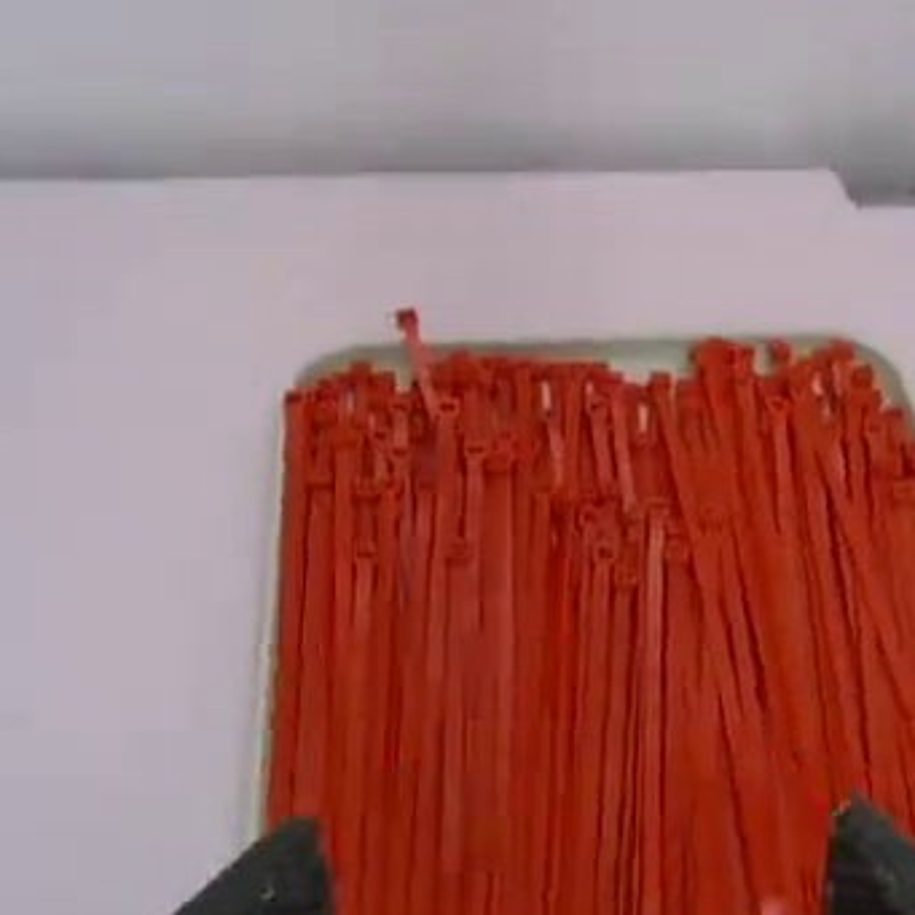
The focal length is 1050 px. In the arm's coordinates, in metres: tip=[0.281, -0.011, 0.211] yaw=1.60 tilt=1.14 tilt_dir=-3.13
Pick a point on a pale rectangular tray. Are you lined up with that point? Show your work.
Pale rectangular tray: at (264, 712)
Spot straight below the gripper: below the image
Offset right in the image ~ -0.095 m
Offset up in the image ~ 0.130 m
Image right, in the arm's axes = (cos(yaw), sin(yaw)) = (cos(1.60), sin(1.60)) = (-0.029, 1.000)
Image up, in the arm's axes = (-sin(yaw), cos(yaw)) = (-1.000, -0.029)
Move = offset right * image right + offset up * image up = -0.095 * (-0.029, 1.000) + 0.130 * (-1.000, -0.029) = (-0.127, -0.099) m
Target = tip + move = (0.281, -0.011) + (-0.127, -0.099) = (0.154, -0.110) m
Distance to move = sqrt((-0.127)**2 + (-0.099)**2) = 0.161 m
Lined up (within 0.02 m)? 0.161 >= 0.02, so no
